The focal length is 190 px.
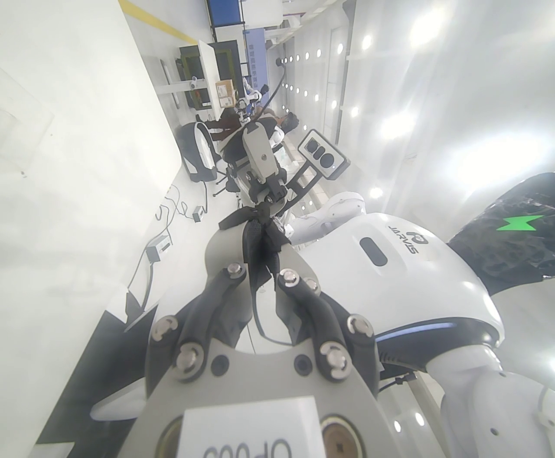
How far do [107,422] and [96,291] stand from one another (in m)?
0.597

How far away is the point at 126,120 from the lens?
45.3cm

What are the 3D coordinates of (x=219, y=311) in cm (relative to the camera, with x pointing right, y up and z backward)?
(-1.9, -3.3, -7.6)

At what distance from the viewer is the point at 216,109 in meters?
2.023

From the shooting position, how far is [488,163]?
2.905m

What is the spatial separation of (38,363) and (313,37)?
27.364 feet

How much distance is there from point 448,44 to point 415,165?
1.873 meters

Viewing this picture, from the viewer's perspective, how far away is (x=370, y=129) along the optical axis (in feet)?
15.461

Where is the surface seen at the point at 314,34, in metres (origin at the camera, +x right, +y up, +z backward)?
(1.436, 5.787, -5.817)

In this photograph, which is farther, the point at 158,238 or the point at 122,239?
the point at 158,238

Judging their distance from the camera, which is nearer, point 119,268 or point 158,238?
point 119,268

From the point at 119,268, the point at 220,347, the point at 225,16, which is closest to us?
the point at 220,347

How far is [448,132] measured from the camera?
10.804 feet

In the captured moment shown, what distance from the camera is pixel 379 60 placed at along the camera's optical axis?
4236mm

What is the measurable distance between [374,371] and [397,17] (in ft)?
19.895

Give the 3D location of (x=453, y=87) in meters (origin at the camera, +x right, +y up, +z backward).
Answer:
(3.038, 2.273, -3.149)

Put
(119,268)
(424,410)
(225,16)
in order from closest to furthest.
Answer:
(119,268)
(424,410)
(225,16)

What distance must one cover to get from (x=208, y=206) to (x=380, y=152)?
4148mm

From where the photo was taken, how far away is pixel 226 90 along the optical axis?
2.134 meters

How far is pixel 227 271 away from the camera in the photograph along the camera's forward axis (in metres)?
0.093

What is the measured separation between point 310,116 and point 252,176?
754.9 centimetres

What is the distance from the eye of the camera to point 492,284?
14.69 inches

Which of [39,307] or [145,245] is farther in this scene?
[145,245]
